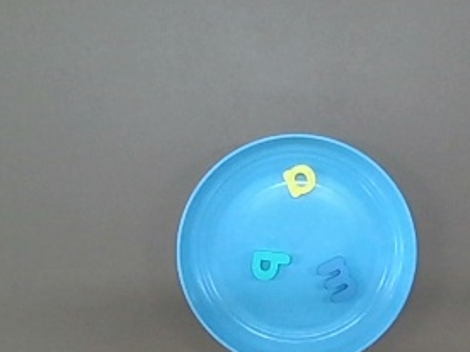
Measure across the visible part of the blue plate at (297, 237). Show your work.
Real size ~ 19.7 cm
Edges: (177, 252), (416, 252)
Size in the image = 416 - 177 = 239 px
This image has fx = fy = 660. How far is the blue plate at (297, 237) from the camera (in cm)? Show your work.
Distance from the camera = focal length * real size / size in the image = 660 * 19.7 / 239 = 54.4 cm
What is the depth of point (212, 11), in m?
0.545
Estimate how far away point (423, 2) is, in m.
0.550
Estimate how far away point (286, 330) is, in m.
0.568
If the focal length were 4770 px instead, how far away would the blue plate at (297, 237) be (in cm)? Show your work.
Distance from the camera = focal length * real size / size in the image = 4770 * 19.7 / 239 = 393.2 cm
